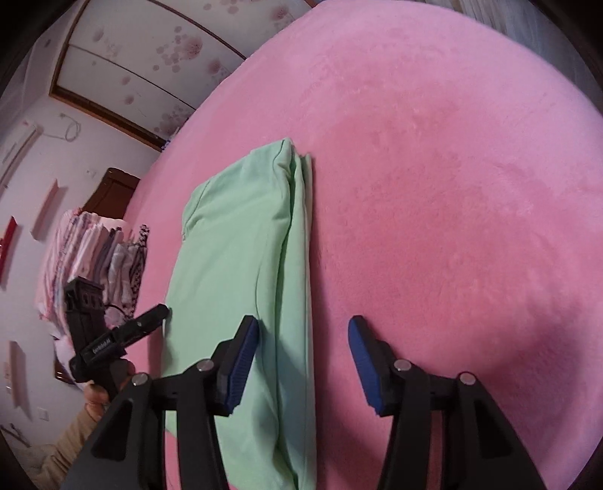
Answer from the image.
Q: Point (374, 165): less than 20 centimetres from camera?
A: yep
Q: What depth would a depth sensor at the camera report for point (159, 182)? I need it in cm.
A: about 83 centimetres
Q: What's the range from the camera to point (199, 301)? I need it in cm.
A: about 20 centimetres
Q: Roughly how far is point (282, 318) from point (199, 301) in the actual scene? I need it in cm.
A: about 11 centimetres
